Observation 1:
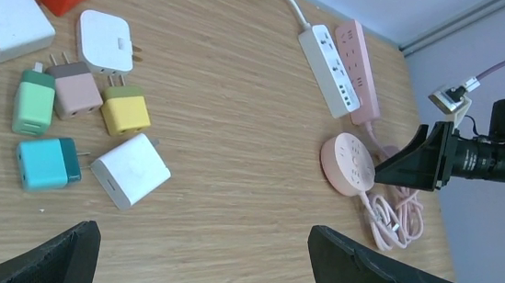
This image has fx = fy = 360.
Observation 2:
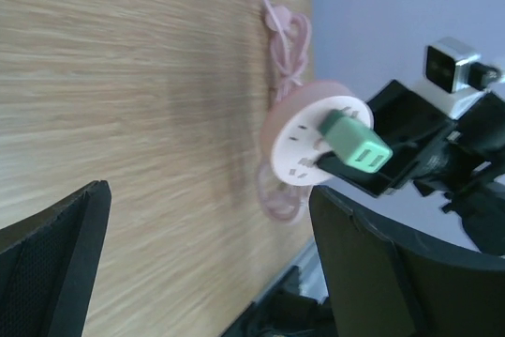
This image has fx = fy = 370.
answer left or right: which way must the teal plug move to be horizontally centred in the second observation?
Left
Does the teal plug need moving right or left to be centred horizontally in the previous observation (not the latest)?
Right
